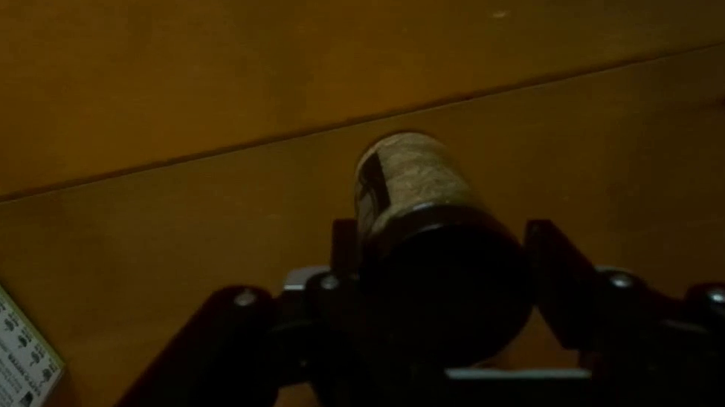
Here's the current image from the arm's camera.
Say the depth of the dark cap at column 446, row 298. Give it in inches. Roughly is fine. about 6 in
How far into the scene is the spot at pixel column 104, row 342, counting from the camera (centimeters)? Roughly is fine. about 25 cm
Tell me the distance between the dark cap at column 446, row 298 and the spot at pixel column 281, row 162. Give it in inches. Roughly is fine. about 4 in
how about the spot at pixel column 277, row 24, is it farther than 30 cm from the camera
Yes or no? no
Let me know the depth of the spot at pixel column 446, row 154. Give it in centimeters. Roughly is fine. about 20 cm
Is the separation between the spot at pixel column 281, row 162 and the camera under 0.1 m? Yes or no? no
